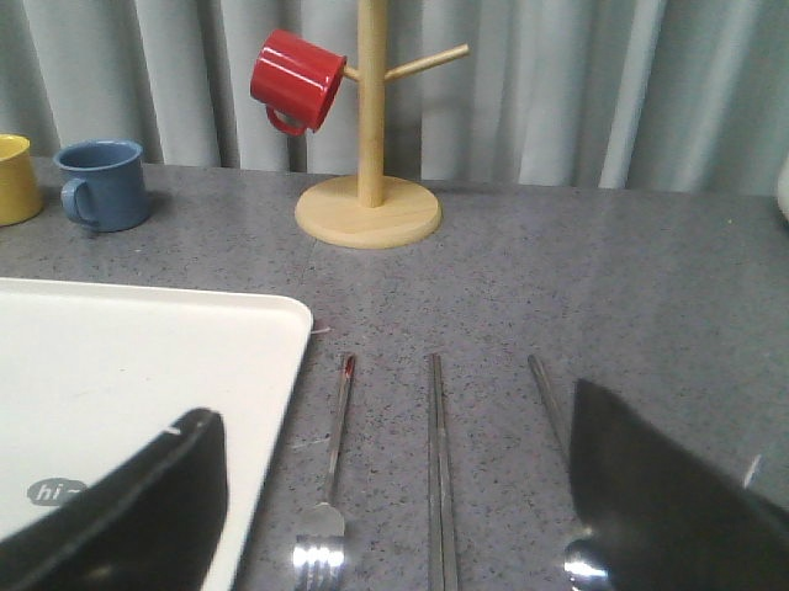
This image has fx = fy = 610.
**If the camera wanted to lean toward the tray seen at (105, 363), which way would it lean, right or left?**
Left.

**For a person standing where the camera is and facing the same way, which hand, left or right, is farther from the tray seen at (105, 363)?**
Right.

